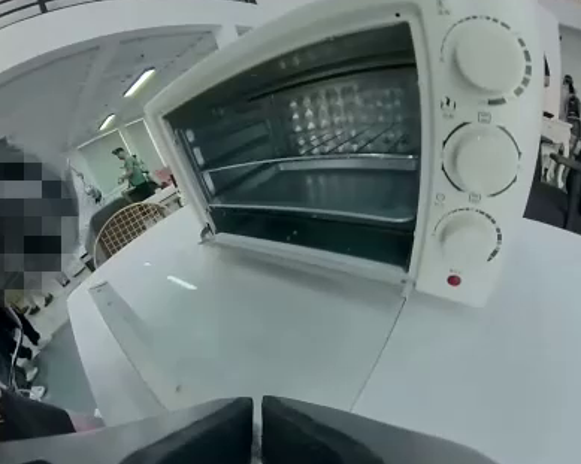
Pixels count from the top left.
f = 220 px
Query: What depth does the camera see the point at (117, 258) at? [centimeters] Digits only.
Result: 51.9
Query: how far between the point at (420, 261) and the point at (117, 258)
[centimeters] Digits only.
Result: 68.2
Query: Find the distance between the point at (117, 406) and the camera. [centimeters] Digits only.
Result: 15.1
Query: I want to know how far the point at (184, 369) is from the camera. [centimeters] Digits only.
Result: 18.7
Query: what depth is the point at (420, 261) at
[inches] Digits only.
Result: 7.7
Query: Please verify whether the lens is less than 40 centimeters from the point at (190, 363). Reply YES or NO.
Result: YES
